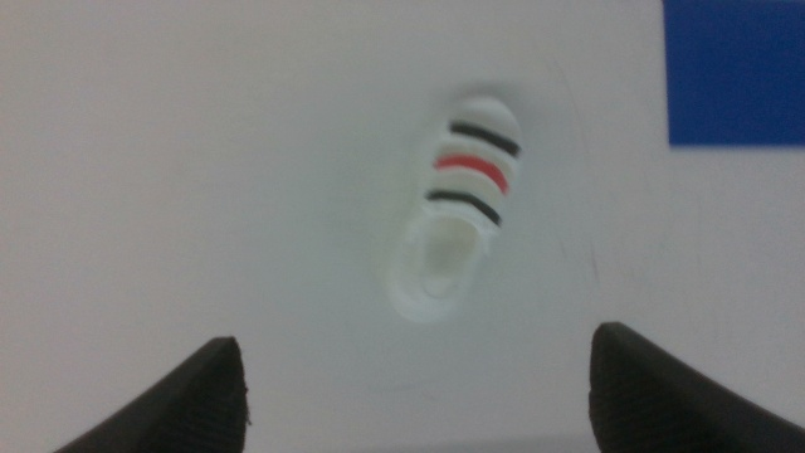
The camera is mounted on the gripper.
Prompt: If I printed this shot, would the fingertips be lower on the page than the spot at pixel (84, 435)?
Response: No.

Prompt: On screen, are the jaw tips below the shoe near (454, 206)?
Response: Yes.

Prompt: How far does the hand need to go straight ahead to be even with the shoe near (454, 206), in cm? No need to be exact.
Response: 19 cm in the pointing direction.

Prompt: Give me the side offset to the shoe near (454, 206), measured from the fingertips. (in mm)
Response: 24 mm right.

